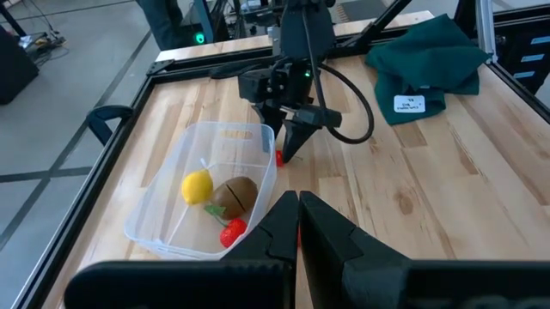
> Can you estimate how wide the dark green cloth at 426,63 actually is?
0.196 metres
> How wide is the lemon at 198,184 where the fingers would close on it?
0.048 metres
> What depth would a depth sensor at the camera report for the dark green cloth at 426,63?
0.498 metres
